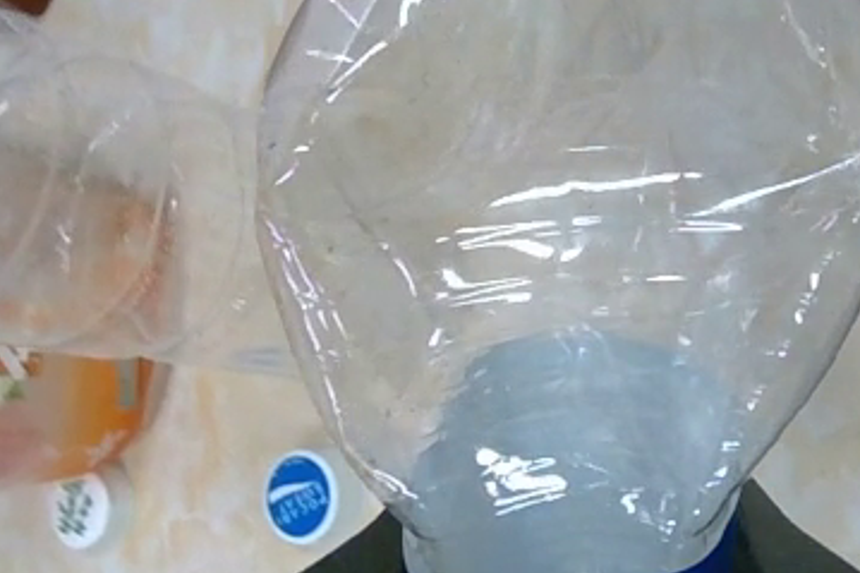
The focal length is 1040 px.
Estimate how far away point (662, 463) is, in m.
0.086
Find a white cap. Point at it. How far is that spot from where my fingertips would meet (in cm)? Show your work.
Where the fingertips would meet: pixel (587, 463), depth ~ 14.9 cm
White cap: pixel (94, 497), depth ~ 36.0 cm
Forward = object depth - fingertip depth = 36.0 - 14.9 = 21.1 cm
Right of the fingertips ~ -17.2 cm
Down from the fingertips ~ 4.0 cm
Total distance = sqrt(forward**2 + right**2 + down**2) = sqrt(21.1**2 + (-17.2)**2 + 4.0**2) = 27.5 cm
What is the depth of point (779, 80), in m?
0.091
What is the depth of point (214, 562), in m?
0.348
